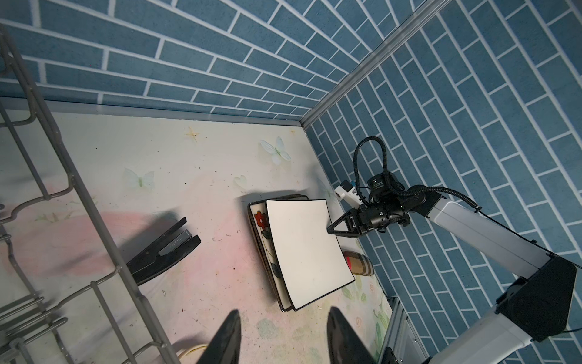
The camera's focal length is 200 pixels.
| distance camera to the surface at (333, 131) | 785 millimetres. |
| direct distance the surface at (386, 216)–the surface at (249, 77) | 449 millimetres. |
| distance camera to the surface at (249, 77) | 470 millimetres. |
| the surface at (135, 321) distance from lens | 258 millimetres. |
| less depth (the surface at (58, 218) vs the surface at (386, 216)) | The surface at (58, 218). |
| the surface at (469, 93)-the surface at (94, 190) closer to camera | The surface at (94, 190). |
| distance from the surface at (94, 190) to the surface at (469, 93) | 831 millimetres. |
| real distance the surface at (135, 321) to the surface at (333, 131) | 751 millimetres. |
